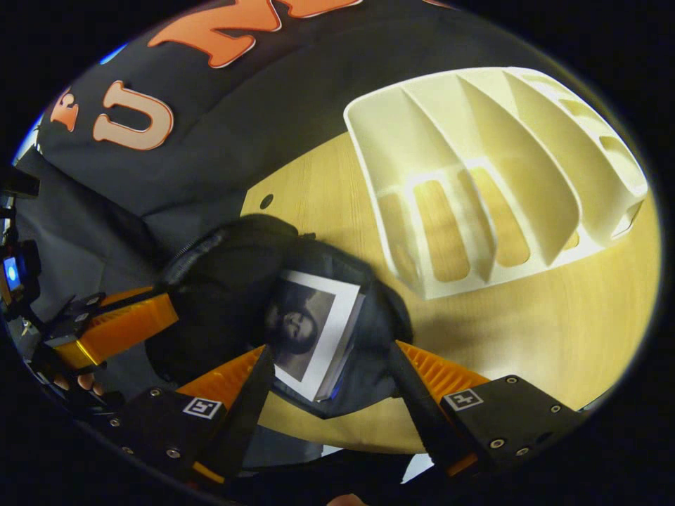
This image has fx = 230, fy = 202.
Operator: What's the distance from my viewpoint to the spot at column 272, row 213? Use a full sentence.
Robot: In camera coordinates, the spot at column 272, row 213 has a depth of 57.8 cm.
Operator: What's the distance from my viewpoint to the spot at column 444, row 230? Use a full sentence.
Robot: In camera coordinates, the spot at column 444, row 230 has a depth of 28.4 cm.
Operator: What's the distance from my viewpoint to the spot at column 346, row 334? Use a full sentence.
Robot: In camera coordinates, the spot at column 346, row 334 has a depth of 24.5 cm.
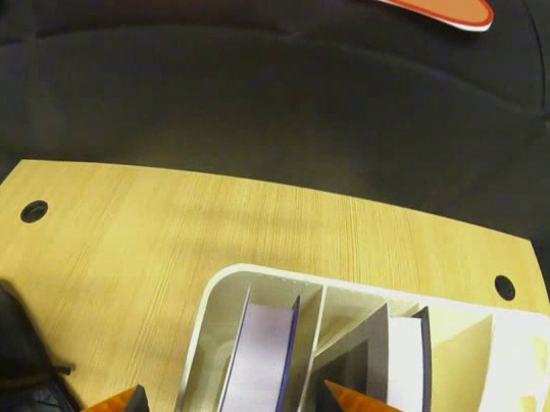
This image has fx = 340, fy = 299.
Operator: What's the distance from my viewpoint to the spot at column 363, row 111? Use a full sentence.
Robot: In camera coordinates, the spot at column 363, row 111 has a depth of 38.7 cm.
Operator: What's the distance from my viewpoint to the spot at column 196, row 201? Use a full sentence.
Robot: In camera coordinates, the spot at column 196, row 201 has a depth of 52.8 cm.
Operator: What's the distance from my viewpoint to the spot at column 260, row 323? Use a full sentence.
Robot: In camera coordinates, the spot at column 260, row 323 has a depth of 16.6 cm.
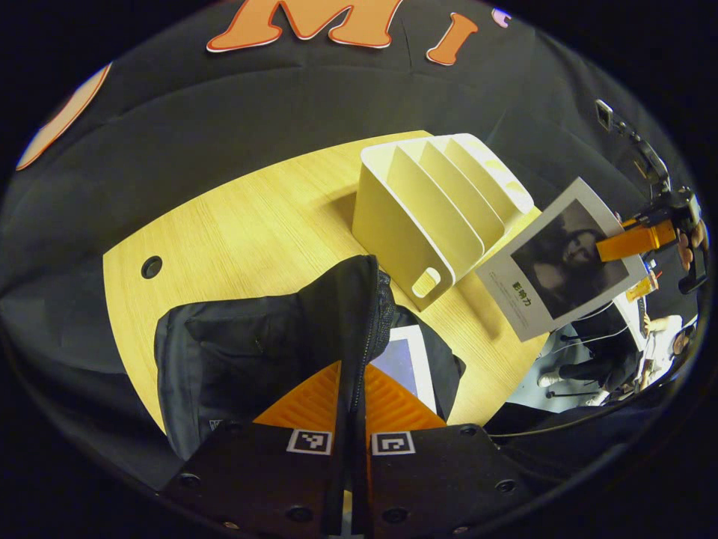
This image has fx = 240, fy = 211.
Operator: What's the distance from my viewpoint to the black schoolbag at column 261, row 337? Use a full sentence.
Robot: In camera coordinates, the black schoolbag at column 261, row 337 has a depth of 28.7 cm.
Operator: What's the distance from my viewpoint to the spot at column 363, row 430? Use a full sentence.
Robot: In camera coordinates, the spot at column 363, row 430 has a depth of 7.0 cm.
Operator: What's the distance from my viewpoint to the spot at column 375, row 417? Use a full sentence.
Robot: In camera coordinates, the spot at column 375, row 417 has a depth of 7.8 cm.
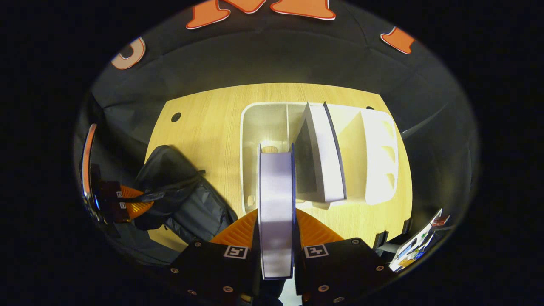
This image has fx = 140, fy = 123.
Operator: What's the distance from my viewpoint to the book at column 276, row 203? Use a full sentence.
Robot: In camera coordinates, the book at column 276, row 203 has a depth of 12.0 cm.
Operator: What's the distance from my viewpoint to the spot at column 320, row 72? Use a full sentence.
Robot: In camera coordinates, the spot at column 320, row 72 has a depth of 38.8 cm.
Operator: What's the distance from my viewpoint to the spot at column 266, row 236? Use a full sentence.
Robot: In camera coordinates, the spot at column 266, row 236 has a depth of 10.7 cm.
